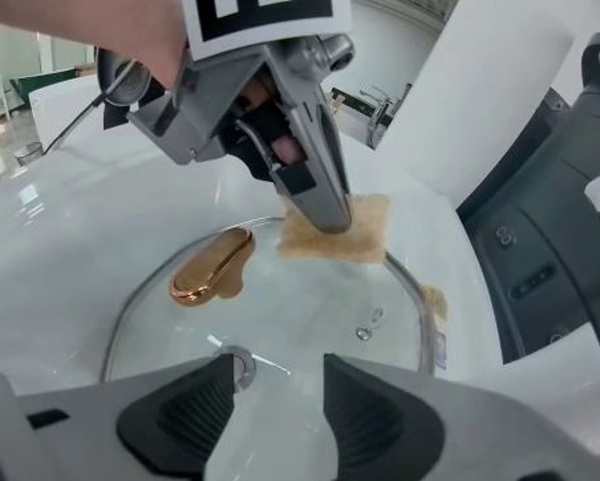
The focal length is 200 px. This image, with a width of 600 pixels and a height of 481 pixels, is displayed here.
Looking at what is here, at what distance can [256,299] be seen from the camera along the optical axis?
0.791 feet

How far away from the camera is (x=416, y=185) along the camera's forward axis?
0.41m

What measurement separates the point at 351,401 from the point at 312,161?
0.12 m

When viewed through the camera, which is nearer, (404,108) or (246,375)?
(246,375)

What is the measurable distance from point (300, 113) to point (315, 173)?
33mm

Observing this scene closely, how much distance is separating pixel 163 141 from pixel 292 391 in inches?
10.34

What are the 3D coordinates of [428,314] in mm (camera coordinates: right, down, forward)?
(106, 58, 144)

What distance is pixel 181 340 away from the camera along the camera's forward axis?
0.19 metres

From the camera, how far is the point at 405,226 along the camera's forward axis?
289 mm

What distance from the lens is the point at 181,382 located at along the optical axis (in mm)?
61

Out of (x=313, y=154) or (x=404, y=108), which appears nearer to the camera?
(x=313, y=154)

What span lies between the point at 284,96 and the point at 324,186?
0.06m

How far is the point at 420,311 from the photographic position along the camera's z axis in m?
0.15

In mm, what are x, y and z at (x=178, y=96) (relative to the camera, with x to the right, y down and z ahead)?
(-56, -71, 75)

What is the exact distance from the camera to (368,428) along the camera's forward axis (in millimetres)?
59

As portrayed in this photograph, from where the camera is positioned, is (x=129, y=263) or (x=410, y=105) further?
(x=410, y=105)

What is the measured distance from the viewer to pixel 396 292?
0.19 m

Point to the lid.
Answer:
[286, 310]
